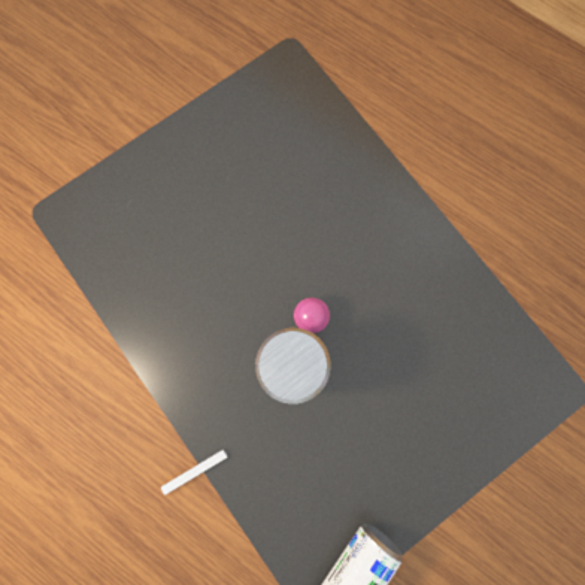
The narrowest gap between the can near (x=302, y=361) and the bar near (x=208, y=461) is 9.5 cm.
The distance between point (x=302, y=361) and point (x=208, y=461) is 19.2 cm.
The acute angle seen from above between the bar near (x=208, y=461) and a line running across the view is 30°.
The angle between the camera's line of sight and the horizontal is 80°.
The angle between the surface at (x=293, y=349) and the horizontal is 0°.
